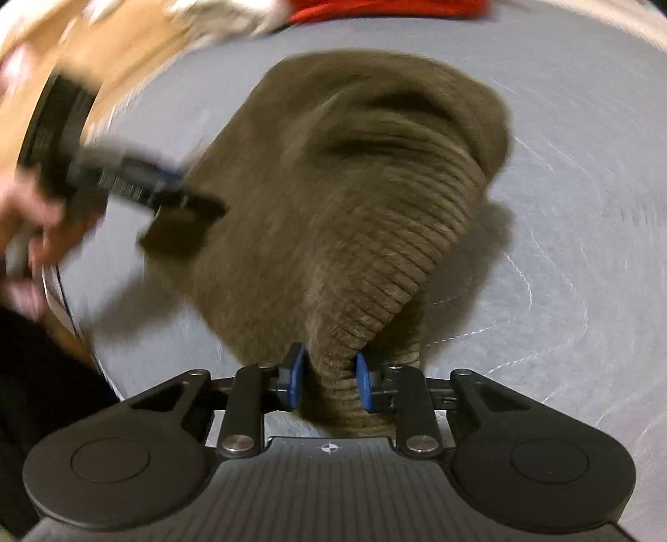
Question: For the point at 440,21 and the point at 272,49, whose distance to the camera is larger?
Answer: The point at 272,49.

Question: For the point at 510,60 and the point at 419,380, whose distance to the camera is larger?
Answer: The point at 510,60.

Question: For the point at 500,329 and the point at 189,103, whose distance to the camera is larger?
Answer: The point at 189,103.

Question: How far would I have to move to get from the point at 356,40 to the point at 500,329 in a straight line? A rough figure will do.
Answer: 694 mm.

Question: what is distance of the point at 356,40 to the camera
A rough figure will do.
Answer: 569 mm.

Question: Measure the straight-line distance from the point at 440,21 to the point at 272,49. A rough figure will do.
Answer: 451 mm.

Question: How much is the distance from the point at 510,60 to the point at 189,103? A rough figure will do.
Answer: 740 mm.

